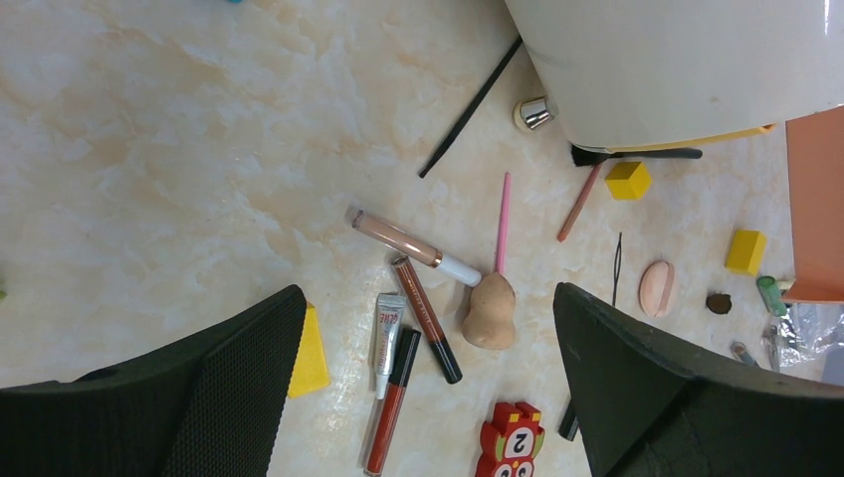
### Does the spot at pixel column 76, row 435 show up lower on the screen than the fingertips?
Yes.

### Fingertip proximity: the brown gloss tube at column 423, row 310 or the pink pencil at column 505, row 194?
The brown gloss tube.

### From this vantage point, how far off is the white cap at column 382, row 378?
Close to 29 cm.

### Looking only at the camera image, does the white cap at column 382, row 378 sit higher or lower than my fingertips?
The white cap at column 382, row 378 is lower in the camera image.

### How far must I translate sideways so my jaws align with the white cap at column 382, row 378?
About 3 cm to the left.

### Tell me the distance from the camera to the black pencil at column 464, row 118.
Looks like 31 cm.

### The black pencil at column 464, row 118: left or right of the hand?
right

